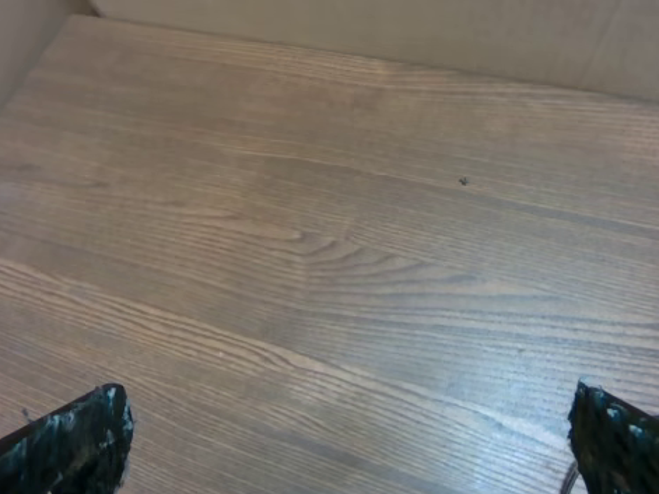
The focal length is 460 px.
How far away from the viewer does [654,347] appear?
388mm

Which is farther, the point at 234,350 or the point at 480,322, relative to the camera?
the point at 234,350

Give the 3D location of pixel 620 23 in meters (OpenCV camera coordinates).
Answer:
(0.289, -0.222, 0.432)

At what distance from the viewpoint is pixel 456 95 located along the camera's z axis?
20.98 inches

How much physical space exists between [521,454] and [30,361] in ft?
1.59

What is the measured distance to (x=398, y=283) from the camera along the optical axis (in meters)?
0.45

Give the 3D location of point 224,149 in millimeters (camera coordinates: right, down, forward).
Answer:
(-125, -117, 553)

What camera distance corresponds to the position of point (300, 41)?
0.60 meters

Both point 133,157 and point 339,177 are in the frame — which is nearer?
point 339,177

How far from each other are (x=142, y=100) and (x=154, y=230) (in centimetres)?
19.9

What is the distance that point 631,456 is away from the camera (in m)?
0.07

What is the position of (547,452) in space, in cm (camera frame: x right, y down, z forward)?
(18.4, 17.4, 37.0)

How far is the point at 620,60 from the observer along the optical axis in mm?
465

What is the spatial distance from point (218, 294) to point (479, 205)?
28.8 centimetres

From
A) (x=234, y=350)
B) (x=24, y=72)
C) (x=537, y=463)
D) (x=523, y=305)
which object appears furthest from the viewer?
(x=24, y=72)

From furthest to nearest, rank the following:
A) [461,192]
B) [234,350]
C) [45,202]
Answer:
[45,202] > [461,192] > [234,350]

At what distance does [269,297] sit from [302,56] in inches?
12.85

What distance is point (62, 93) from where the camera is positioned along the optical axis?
63.7 centimetres

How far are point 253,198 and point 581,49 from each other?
391 mm

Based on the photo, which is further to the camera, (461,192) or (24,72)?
(24,72)

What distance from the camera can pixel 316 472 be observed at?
395 millimetres

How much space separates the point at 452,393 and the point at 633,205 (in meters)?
0.27

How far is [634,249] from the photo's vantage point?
426 millimetres
